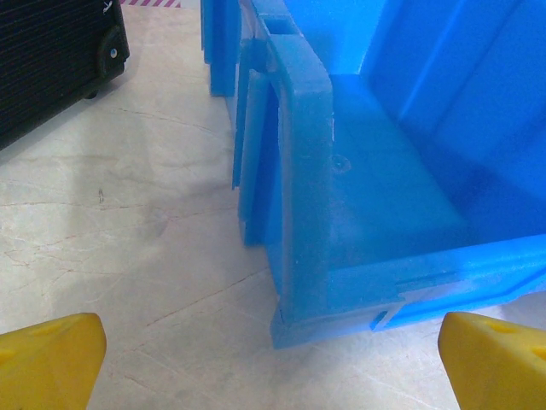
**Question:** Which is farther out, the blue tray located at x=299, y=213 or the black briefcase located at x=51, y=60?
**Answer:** black briefcase

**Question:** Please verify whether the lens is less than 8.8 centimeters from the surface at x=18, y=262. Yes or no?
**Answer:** No

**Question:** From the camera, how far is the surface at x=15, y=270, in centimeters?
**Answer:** 15.5

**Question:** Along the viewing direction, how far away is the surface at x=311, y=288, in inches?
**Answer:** 3.6

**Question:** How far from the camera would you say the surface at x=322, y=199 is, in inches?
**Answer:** 3.1

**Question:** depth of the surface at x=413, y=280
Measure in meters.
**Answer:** 0.116

